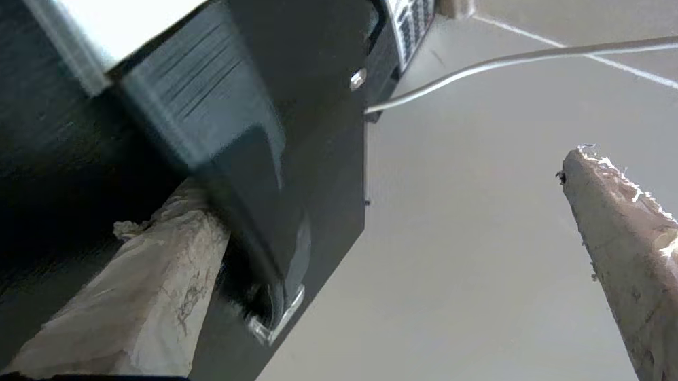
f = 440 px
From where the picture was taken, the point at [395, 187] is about twenty-one inches away.
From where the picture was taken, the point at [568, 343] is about seventeen inches away.
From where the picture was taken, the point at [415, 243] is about twenty inches away.
